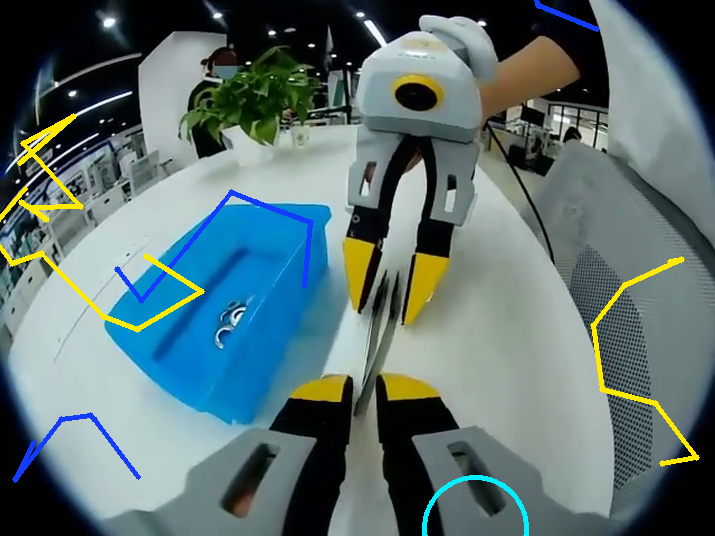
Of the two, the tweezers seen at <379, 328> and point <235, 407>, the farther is the tweezers seen at <379, 328>.
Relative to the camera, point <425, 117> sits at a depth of 113 millimetres.
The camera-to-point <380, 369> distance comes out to 131 millimetres.
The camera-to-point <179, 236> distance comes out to 272 millimetres.
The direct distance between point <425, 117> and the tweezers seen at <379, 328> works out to 138 millimetres.
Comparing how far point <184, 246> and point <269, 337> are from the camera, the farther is point <184, 246>.
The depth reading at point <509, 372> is 120 millimetres.
